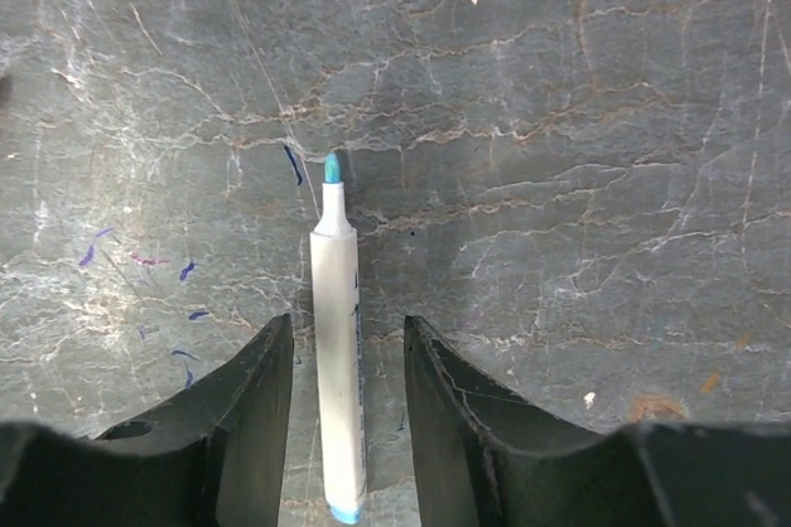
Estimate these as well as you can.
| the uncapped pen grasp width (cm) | 1.2 |
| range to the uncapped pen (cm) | 15.7 |
